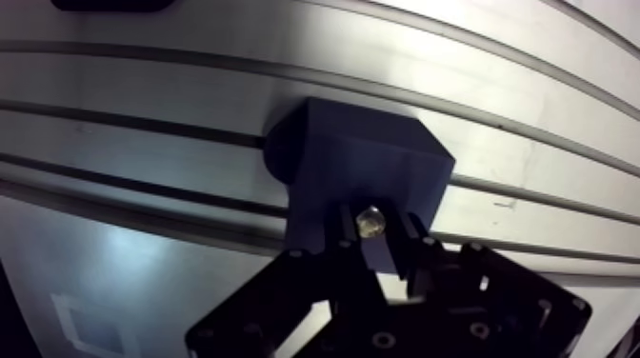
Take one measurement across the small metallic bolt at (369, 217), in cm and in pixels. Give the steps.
Actual size: about 1.5 cm
Edges: (367, 208), (374, 236)
Apparent size = sqrt((374 - 367)^2 + (236 - 208)^2) = 29 px
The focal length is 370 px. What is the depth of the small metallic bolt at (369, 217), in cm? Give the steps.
Depth = focal length * actual size / apparent size = 370 * 1.5 / 29 = 19.1 cm
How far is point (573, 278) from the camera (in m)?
0.291
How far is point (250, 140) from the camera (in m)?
0.243
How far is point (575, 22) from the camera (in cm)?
19.3
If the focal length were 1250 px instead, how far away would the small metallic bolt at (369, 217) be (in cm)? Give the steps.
Depth = focal length * actual size / apparent size = 1250 * 1.5 / 29 = 64.7 cm
